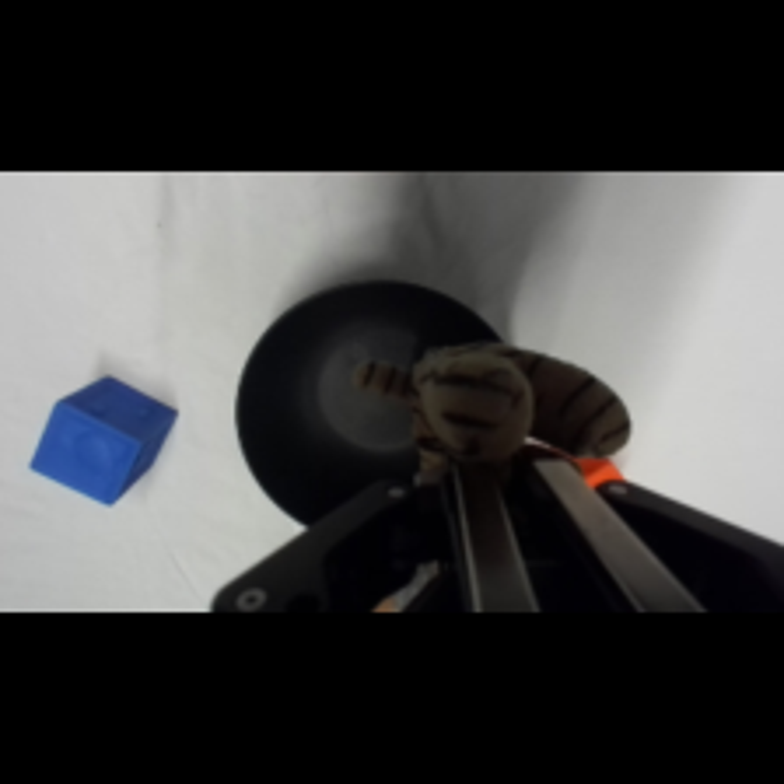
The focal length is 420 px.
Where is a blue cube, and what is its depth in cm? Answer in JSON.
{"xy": [103, 439], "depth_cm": 26.2}
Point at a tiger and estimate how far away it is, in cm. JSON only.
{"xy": [460, 425], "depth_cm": 12.2}
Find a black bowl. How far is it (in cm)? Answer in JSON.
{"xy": [313, 442], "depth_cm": 30.6}
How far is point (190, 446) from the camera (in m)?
0.322
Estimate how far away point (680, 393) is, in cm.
31.8
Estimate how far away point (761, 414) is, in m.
0.326
